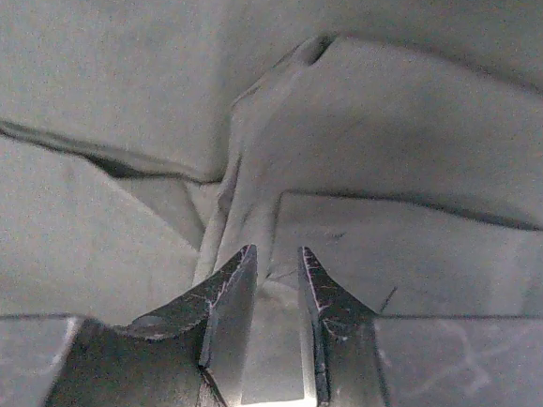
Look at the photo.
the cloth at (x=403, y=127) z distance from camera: 152 mm
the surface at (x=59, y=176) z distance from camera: 180 mm
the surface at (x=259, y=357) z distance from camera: 233 mm
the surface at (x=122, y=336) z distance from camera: 42 mm
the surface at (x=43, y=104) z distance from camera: 160 mm
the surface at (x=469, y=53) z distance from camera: 132 mm
